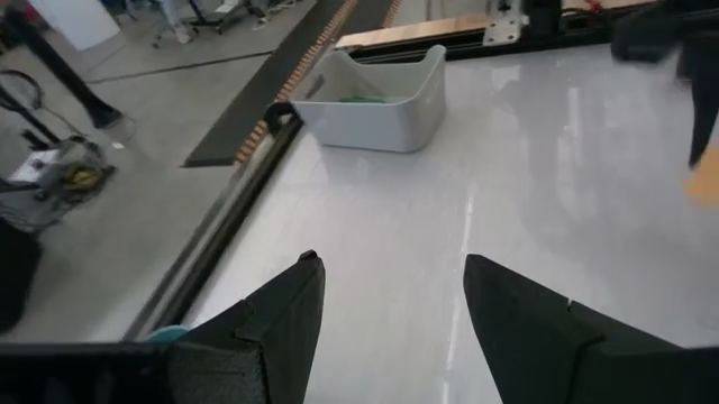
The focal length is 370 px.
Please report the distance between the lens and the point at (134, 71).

156 in

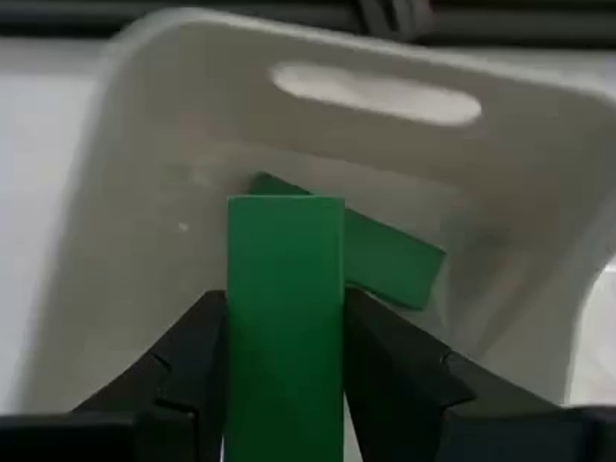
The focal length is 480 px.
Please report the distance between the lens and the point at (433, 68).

6 in

